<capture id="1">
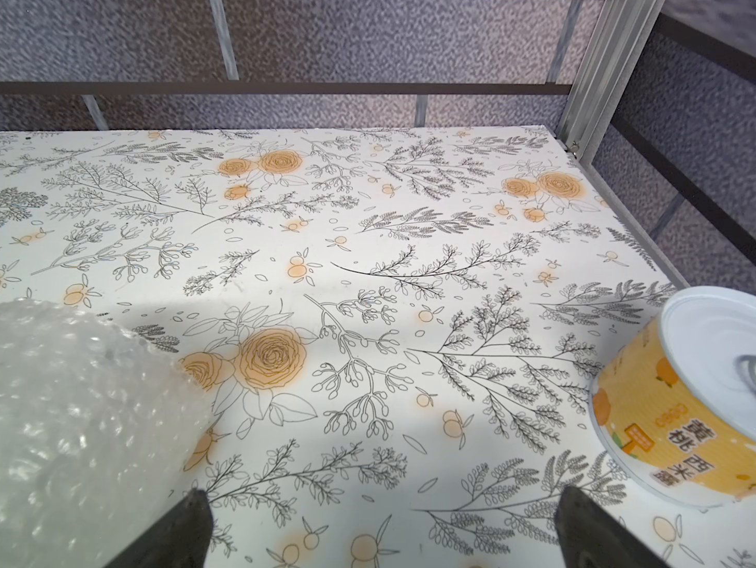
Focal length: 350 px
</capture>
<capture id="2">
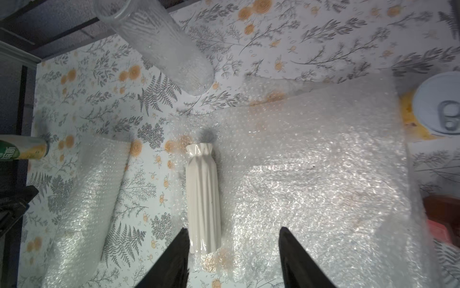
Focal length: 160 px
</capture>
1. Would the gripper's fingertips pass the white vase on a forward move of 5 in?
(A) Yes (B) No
(B)
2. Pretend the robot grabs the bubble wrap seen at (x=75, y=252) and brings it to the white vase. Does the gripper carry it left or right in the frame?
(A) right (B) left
(A)
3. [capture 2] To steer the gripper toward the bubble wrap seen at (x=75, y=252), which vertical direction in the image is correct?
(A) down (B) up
(A)
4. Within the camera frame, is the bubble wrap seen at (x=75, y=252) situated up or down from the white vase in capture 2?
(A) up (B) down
(B)
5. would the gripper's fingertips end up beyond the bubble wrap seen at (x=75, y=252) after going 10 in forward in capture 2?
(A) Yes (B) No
(A)
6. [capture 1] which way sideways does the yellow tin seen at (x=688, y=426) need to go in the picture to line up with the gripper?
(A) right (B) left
(B)
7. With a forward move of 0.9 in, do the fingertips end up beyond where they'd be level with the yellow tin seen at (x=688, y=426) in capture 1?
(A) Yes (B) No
(B)
